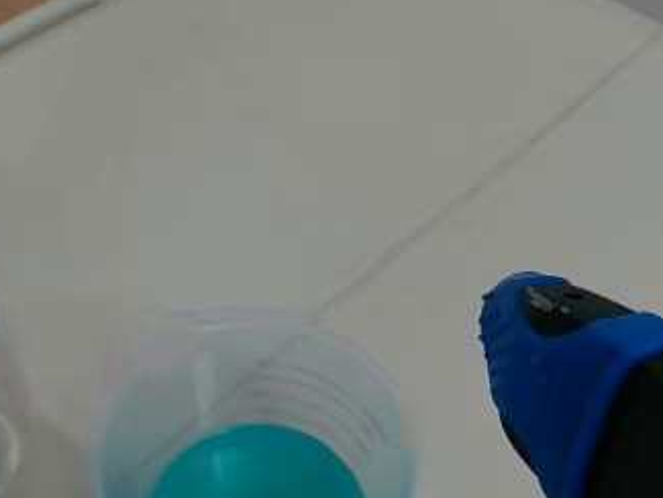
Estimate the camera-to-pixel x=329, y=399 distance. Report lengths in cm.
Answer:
33.5 cm
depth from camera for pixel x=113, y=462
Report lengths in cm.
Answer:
31.1 cm
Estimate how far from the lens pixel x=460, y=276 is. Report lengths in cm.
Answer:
37.8 cm
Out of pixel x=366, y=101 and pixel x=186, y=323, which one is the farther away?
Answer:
pixel x=366, y=101
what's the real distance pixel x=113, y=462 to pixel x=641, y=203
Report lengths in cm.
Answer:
28.3 cm
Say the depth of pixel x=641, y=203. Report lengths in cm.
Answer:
41.0 cm
